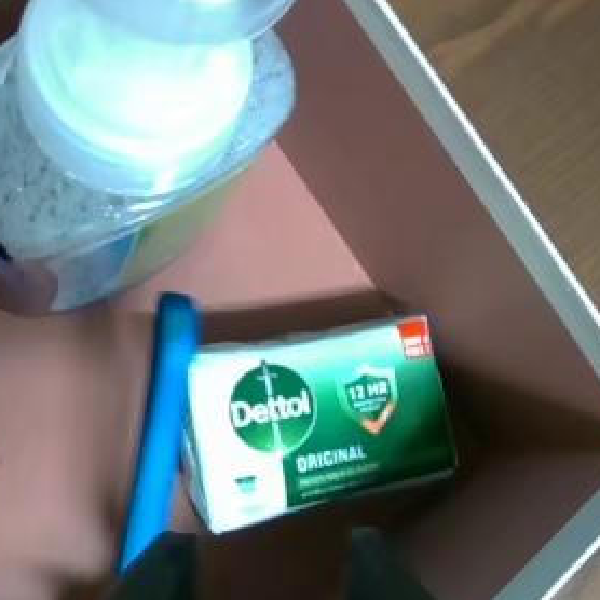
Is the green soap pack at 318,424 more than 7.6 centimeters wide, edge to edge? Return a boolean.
False
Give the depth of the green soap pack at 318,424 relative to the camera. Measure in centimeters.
21.9 centimeters
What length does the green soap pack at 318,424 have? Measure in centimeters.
8.7 centimeters
